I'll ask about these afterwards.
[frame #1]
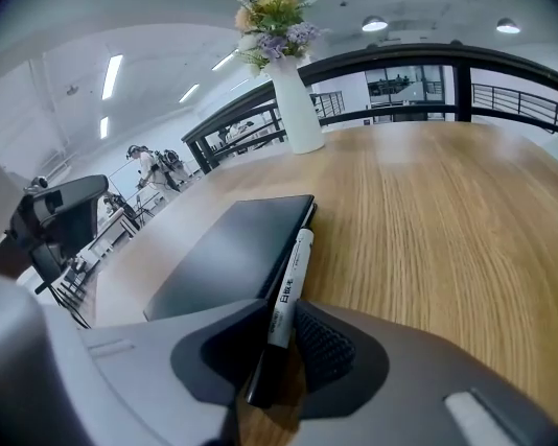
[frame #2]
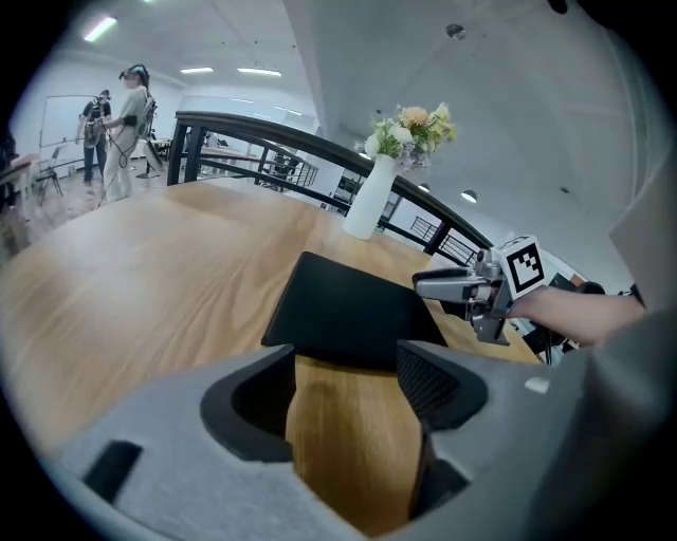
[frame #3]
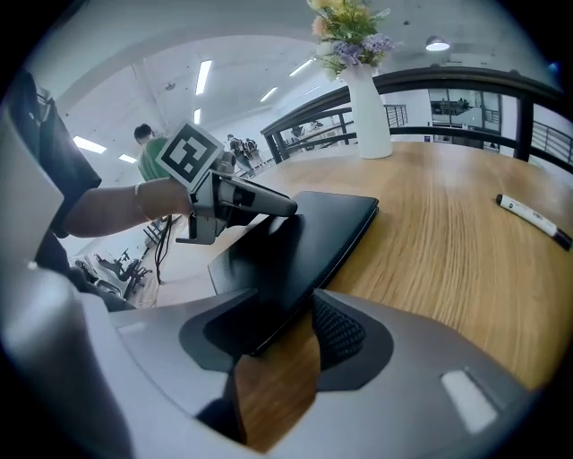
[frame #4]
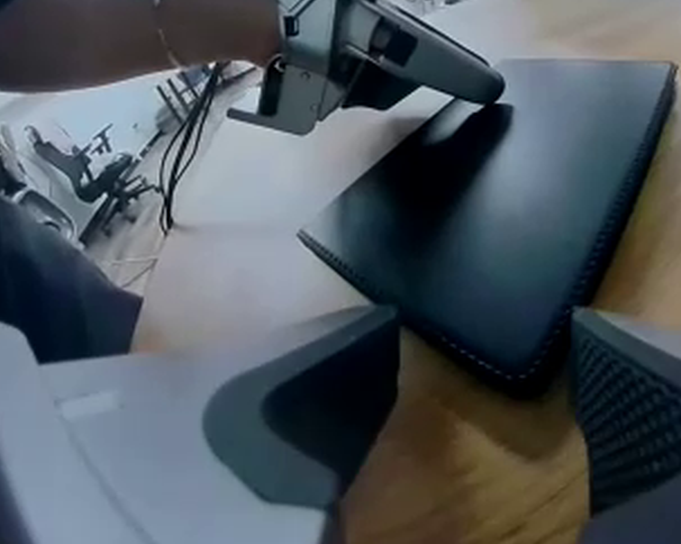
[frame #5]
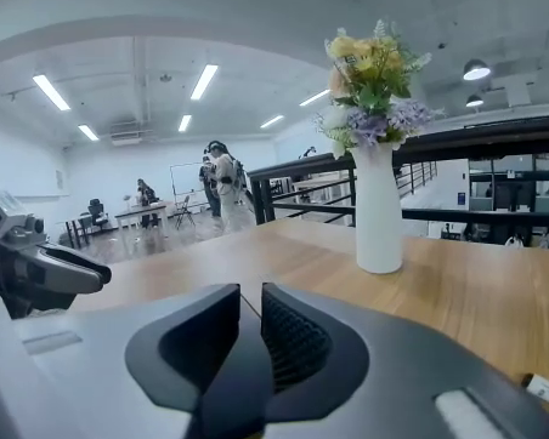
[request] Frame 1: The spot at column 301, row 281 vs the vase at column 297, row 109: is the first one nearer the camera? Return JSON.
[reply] {"result": true}
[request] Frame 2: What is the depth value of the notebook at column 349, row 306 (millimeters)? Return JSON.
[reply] {"result_mm": 181}
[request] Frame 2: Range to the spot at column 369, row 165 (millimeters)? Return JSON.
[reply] {"result_mm": 615}
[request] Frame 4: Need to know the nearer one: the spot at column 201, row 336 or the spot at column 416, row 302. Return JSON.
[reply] {"result": "spot at column 416, row 302"}
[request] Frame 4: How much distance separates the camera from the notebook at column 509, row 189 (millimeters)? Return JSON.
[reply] {"result_mm": 119}
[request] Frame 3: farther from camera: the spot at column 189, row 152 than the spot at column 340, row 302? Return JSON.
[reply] {"result": true}
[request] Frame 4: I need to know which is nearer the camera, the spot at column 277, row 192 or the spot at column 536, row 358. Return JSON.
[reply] {"result": "spot at column 536, row 358"}
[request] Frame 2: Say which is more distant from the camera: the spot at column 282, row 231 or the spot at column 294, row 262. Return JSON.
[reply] {"result": "spot at column 282, row 231"}
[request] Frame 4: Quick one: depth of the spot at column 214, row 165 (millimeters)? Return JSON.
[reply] {"result_mm": 403}
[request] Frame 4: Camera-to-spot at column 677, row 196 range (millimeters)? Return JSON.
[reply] {"result_mm": 96}
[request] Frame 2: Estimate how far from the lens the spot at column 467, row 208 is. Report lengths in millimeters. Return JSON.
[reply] {"result_mm": 4555}
